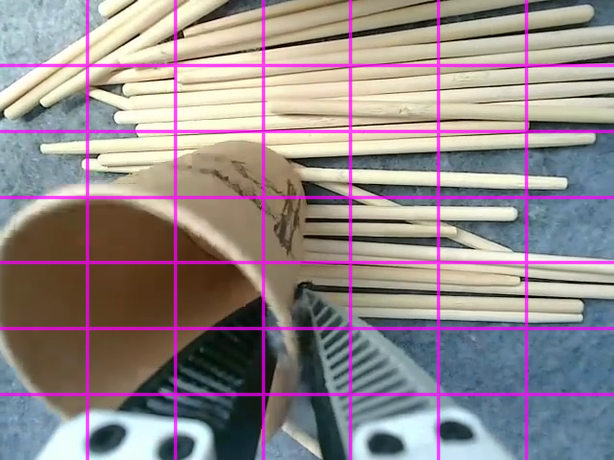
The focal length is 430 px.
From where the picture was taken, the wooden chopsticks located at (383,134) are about 167 mm away.
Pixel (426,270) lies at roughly 179 mm from the camera.
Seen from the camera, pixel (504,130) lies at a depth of 162 mm.
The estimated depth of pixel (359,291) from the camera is 189 mm.
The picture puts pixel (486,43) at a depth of 156 mm.
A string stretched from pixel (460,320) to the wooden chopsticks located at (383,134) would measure 86 mm.
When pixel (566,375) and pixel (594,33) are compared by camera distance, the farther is pixel (566,375).
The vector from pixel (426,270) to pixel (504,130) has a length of 61 mm.
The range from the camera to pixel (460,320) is 186 mm.
